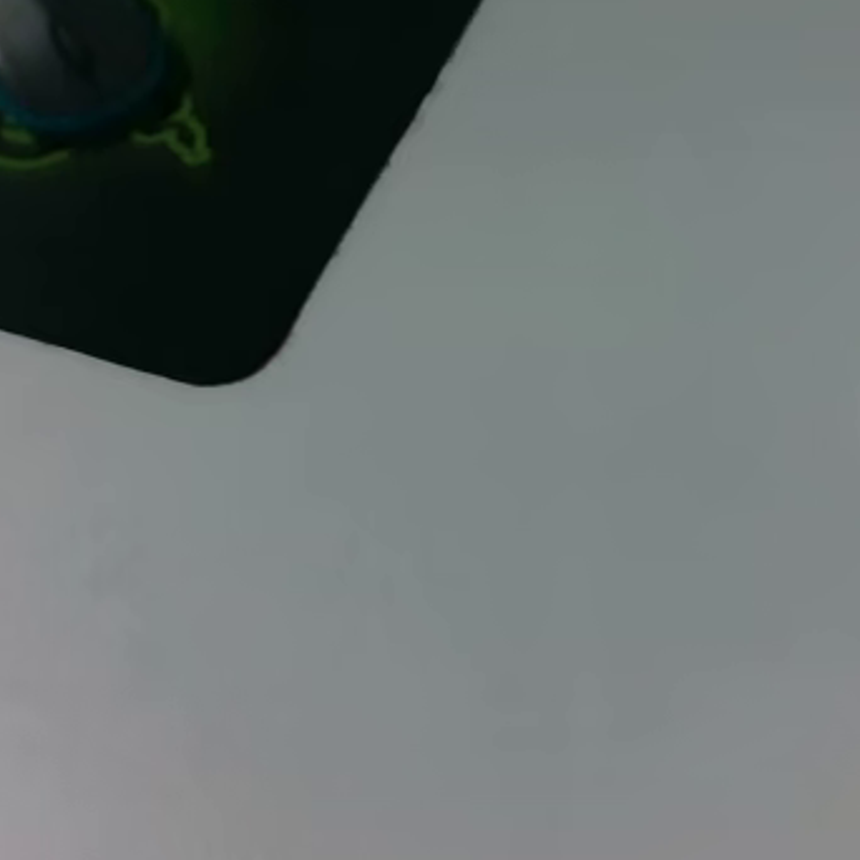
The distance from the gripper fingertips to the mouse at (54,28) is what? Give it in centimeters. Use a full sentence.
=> The mouse at (54,28) lies roughly 40.9 centimetres from the fingertips.
